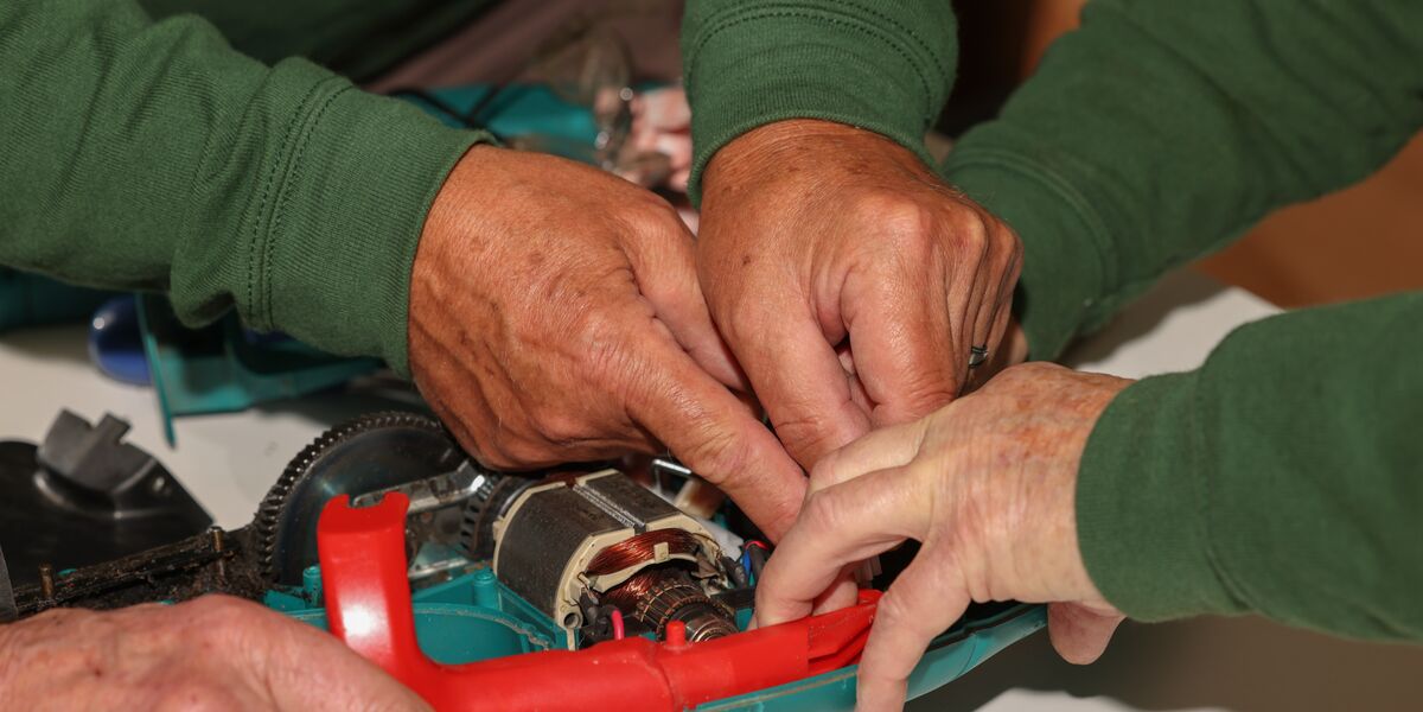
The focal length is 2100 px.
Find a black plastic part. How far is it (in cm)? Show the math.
Location: (344, 472)
Endpoints: (256, 544), (433, 419)
Apparent size = √((433 - 256)² + (544 - 419)²) = 217 px
Actual size ≈ 7.6 cm
Depth = focal length × actual size / apparent size = 2100 × 7.6 / 217 = 73.5 cm
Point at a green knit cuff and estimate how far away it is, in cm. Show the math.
Location: (351, 221)
Endpoints: (318, 347), (383, 99)
Apparent size = √((383 - 318)² + (347 - 99)²) = 256 px
Actual size ≈ 9.1 cm
Depth = focal length × actual size / apparent size = 2100 × 9.1 / 256 = 74.6 cm
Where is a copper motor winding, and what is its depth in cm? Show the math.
Location: (612, 555)
Endpoints: (496, 521), (726, 586)
Apparent size = √((726 - 496)² + (586 - 521)²) = 239 px
Actual size ≈ 8.0 cm
Depth = focal length × actual size / apparent size = 2100 × 8.0 / 239 = 70.3 cm
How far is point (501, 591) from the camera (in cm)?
72.1
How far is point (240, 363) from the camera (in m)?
0.867
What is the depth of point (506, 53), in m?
1.051
